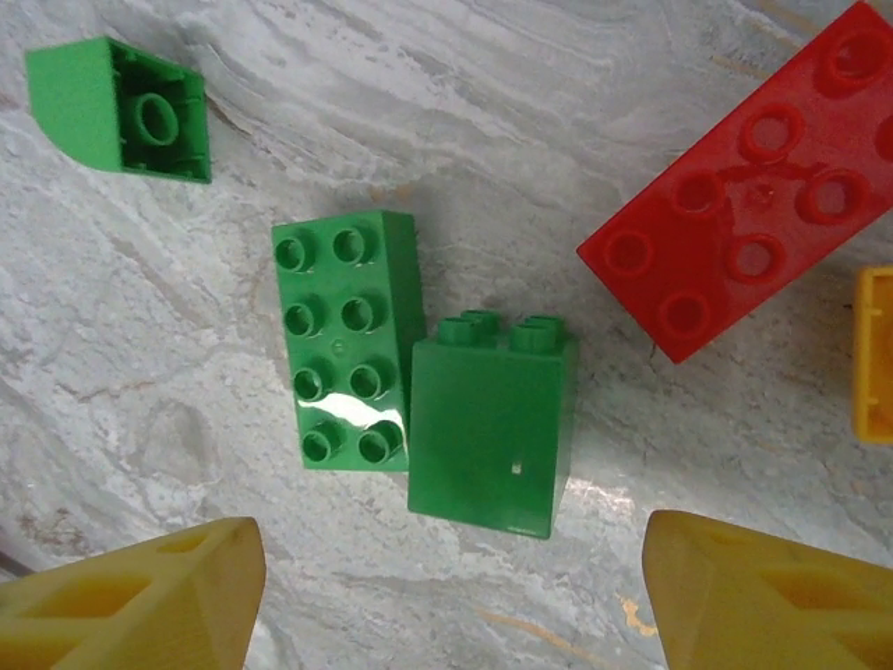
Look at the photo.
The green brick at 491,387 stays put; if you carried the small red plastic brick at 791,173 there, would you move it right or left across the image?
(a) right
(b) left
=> (b)
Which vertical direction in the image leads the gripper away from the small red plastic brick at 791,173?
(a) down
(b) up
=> (a)
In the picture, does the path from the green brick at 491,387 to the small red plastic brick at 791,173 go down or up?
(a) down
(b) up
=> (b)
